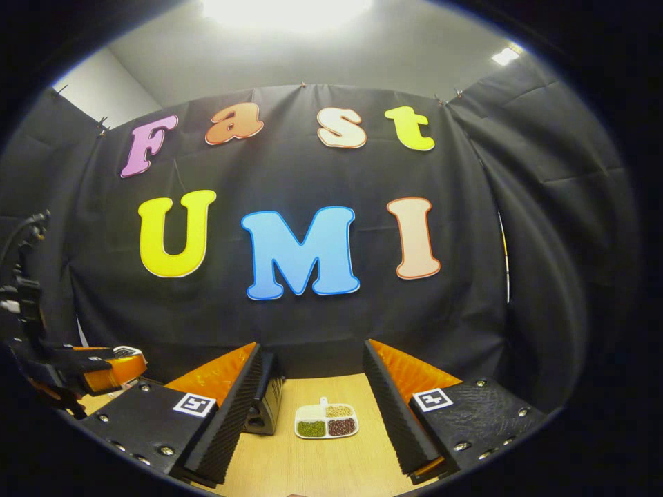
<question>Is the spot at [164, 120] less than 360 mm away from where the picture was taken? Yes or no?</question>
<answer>no</answer>
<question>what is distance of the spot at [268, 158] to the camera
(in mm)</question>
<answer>654 mm</answer>
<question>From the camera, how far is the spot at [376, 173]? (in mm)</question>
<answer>698 mm</answer>
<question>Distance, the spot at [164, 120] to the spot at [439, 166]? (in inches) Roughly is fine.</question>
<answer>46 in</answer>
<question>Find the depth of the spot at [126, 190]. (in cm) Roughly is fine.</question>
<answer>54 cm</answer>
